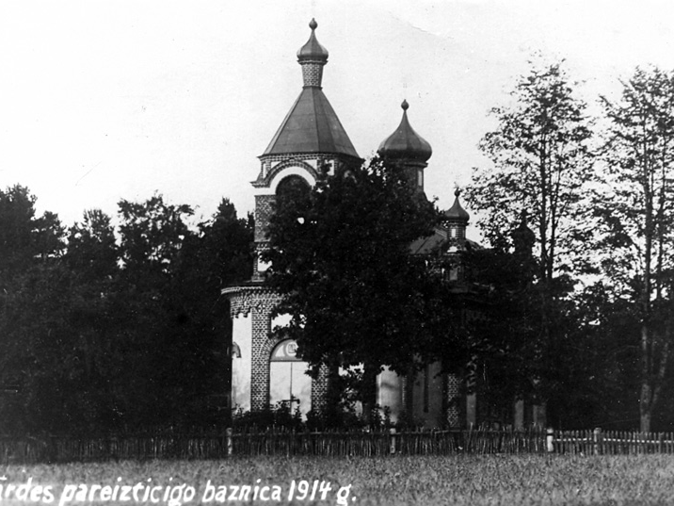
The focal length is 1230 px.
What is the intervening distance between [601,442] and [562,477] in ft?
38.8

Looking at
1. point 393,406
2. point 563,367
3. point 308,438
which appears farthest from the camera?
point 393,406

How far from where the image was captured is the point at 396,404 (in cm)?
4314

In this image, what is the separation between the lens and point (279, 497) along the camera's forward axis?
16.6 m

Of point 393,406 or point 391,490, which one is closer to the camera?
point 391,490

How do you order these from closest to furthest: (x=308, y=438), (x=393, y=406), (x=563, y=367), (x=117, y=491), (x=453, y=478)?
1. (x=117, y=491)
2. (x=453, y=478)
3. (x=308, y=438)
4. (x=563, y=367)
5. (x=393, y=406)

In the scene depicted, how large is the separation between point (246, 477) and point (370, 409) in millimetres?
17329

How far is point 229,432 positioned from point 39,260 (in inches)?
758

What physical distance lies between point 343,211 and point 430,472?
47.8 feet

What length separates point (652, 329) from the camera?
1410 inches

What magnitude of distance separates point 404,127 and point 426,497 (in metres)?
36.4

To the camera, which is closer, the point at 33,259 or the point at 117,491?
the point at 117,491

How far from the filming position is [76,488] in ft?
56.5

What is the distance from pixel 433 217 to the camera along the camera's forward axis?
3615 cm

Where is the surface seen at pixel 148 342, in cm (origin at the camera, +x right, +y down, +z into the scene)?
(-742, 352, 4832)

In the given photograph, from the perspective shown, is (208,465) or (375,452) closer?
(208,465)

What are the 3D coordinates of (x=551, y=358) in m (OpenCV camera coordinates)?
(6.22, 3.06, 35.76)

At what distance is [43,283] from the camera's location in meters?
38.0

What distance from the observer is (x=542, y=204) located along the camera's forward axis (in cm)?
3676

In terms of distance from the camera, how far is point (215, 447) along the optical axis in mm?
29637

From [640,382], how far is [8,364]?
19347 millimetres

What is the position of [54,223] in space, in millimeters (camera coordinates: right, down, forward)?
(-12090, -1247, 52480)

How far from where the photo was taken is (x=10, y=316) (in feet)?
122
